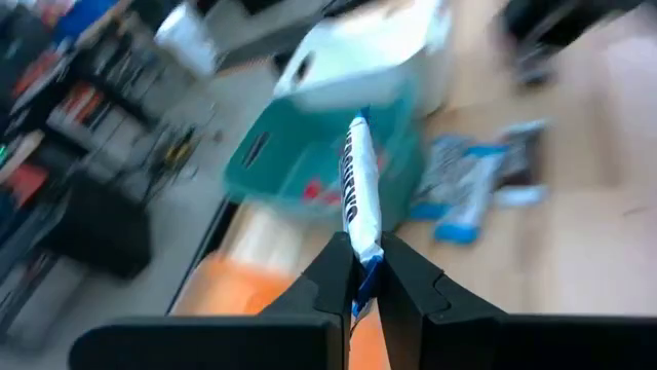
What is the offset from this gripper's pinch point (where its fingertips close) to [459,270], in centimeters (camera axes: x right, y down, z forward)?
(8.8, 4.4, 14.5)

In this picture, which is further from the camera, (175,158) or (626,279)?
(175,158)

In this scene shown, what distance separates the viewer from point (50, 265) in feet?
8.678

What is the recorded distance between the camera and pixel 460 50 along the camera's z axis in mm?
403

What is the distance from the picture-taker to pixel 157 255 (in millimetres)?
2144

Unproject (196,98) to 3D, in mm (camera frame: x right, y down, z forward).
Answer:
(-1451, -969, 3568)

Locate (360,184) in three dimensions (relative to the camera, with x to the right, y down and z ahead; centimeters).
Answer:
(1.0, -0.1, 11.3)

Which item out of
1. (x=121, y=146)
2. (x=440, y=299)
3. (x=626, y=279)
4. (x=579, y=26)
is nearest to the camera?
(x=440, y=299)

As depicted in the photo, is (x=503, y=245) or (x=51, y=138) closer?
(x=503, y=245)

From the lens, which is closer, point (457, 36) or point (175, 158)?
point (457, 36)

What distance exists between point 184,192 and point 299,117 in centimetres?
231.5

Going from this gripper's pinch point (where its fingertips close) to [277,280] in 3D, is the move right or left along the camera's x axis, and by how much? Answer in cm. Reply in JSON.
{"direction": "left", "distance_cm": 5.4}

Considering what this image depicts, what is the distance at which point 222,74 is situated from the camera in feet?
11.727

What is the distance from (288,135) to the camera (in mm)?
421

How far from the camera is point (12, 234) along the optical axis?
7.329 feet

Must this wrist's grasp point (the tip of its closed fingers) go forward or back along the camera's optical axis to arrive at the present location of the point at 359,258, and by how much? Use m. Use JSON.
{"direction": "back", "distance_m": 0.018}

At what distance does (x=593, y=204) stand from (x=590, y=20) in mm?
128

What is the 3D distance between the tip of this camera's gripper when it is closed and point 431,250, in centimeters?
18.5

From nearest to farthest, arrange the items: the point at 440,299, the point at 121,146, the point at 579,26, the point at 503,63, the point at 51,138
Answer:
the point at 440,299 → the point at 579,26 → the point at 503,63 → the point at 51,138 → the point at 121,146

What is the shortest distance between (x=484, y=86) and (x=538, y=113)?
2.80 inches

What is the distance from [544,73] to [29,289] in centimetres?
326.8

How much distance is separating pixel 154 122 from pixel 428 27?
3.721 metres

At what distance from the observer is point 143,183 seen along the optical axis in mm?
2919

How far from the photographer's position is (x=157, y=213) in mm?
2492

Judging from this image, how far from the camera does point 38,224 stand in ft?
6.304

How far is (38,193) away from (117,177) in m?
0.774

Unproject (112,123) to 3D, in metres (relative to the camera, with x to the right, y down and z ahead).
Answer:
(-2.260, -0.664, 3.404)
